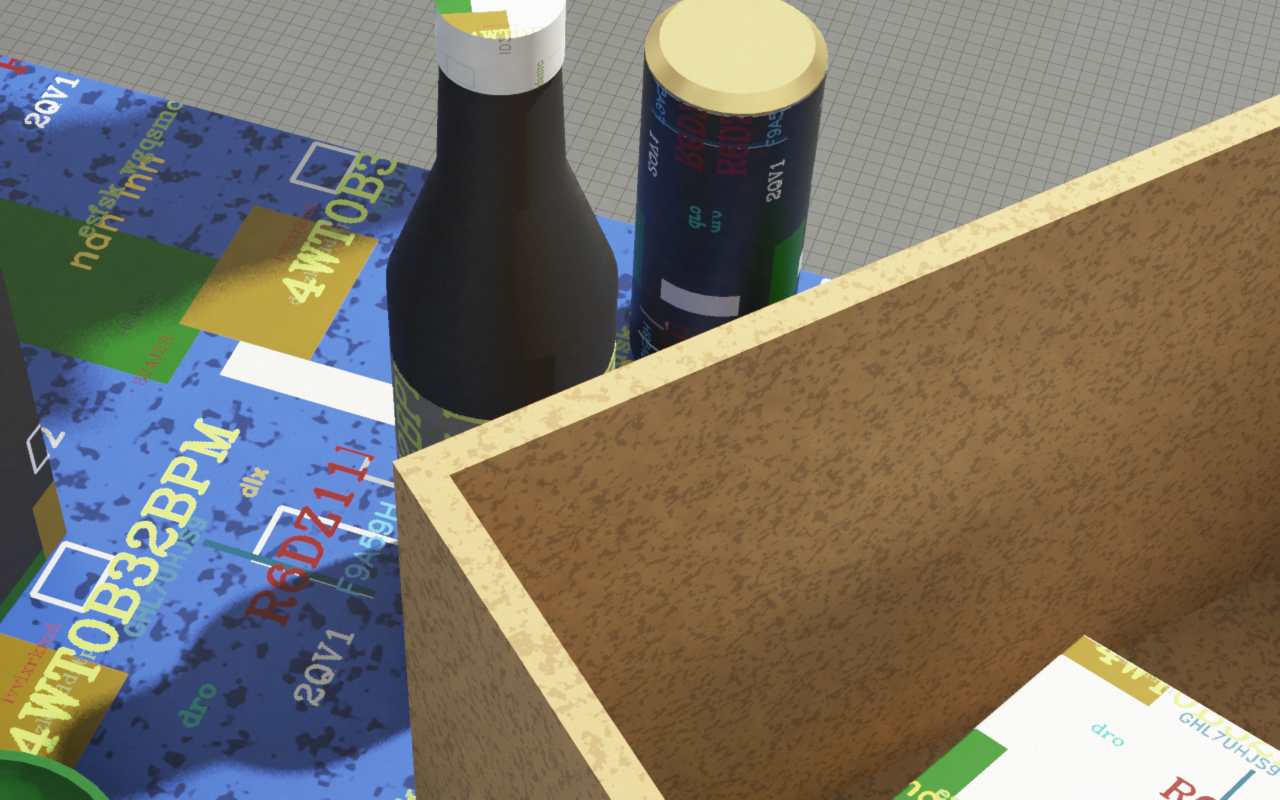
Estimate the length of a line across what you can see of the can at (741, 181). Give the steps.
Real span ≈ 5.1 cm
Edges: (638, 176), (810, 185)
Span in pixels = √((810 - 638)² + (185 - 176)²) = 172 px
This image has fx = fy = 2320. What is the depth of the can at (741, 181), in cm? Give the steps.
Distance from the camera = focal length × real span / span in pixels = 2320 × 5.1 / 172 = 68.8 cm
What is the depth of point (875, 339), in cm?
50.0
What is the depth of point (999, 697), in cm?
67.3
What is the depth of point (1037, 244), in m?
0.508
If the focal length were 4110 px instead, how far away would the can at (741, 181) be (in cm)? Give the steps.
Distance from the camera = focal length × real span / span in pixels = 4110 × 5.1 / 172 = 121.9 cm
